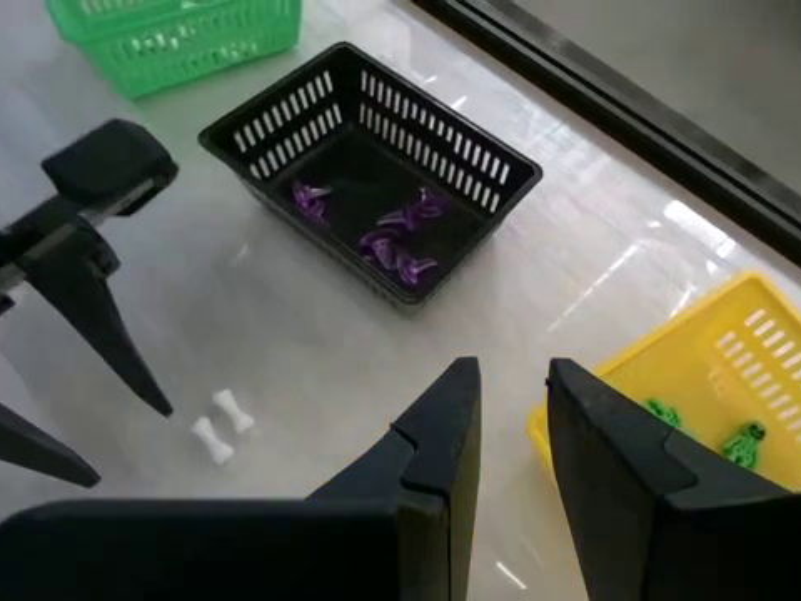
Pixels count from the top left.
Question: Relative to the gripper, how far over to the left or right is the black basket at pixel (346, 132)? Measure in mm.
Answer: 97 mm left

Question: By how much, and which way, is the green basket at pixel (156, 42) off to the side of the gripper? Measure in mm.
Answer: 210 mm left

Question: How far forward until the jaws are level with the green basket at pixel (156, 42)? Measure in mm.
Answer: 272 mm

Question: Please estimate how far the black basket at pixel (346, 132) lies ahead of the gripper tips along its pointing axis. Measure in mm.
Answer: 279 mm

